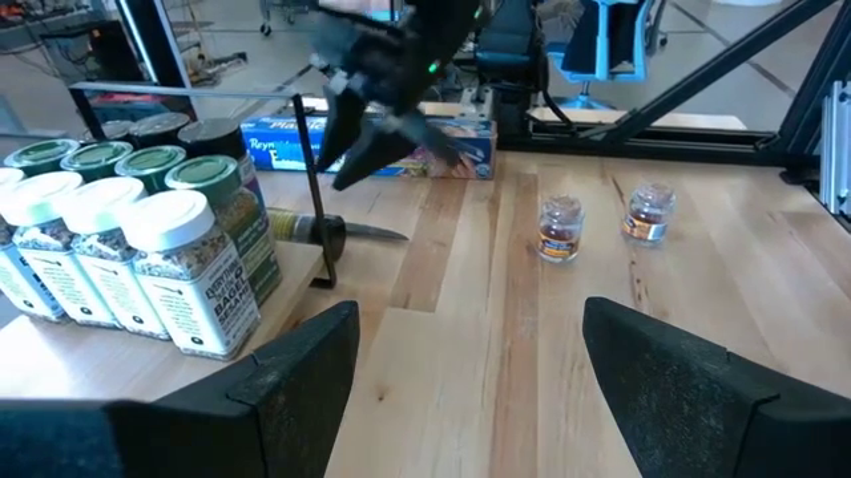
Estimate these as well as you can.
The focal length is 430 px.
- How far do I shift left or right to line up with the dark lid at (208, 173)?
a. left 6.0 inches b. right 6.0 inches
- a
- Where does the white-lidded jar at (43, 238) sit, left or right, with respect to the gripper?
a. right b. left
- b
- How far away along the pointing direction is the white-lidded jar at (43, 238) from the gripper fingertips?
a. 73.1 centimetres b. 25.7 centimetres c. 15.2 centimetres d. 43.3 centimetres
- c
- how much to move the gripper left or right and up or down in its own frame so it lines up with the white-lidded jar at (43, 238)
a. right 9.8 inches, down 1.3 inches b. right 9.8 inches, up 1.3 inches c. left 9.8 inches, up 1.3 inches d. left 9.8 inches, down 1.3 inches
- d
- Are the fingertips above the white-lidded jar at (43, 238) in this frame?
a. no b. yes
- a
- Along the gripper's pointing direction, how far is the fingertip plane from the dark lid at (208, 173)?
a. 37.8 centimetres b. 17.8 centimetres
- b
